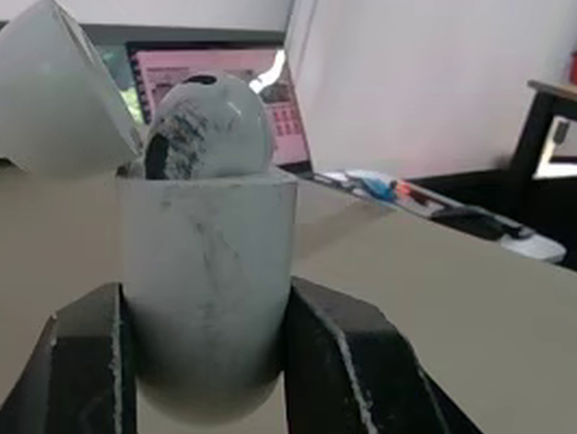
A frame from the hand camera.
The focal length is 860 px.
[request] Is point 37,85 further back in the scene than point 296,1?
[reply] no
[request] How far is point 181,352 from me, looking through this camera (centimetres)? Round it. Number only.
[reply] 9
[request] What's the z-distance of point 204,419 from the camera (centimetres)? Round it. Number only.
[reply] 9
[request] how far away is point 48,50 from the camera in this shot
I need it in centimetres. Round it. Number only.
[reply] 9
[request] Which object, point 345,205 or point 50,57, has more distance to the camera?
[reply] point 345,205
